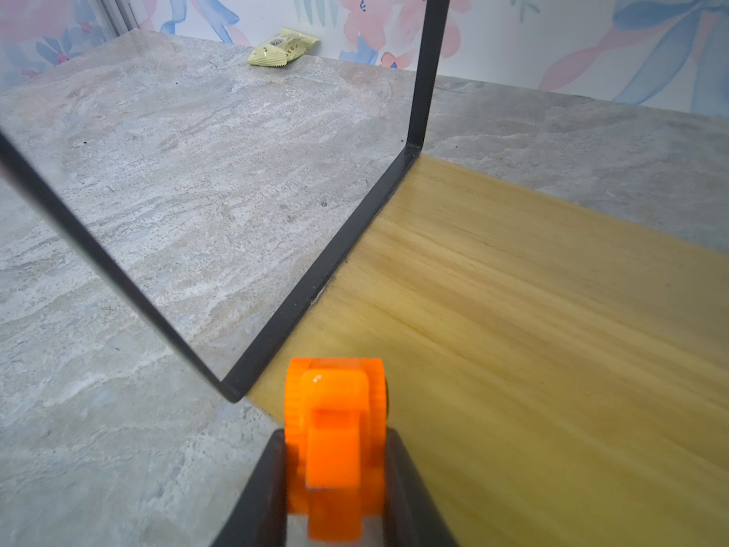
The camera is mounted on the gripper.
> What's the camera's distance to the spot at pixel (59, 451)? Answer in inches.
4.8 in.
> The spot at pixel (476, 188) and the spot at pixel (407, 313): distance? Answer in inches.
4.3 in.
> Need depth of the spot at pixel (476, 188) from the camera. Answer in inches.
8.6 in.
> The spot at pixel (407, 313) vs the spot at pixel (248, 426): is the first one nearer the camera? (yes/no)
No.
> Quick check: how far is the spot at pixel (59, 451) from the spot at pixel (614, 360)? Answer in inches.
9.8 in.
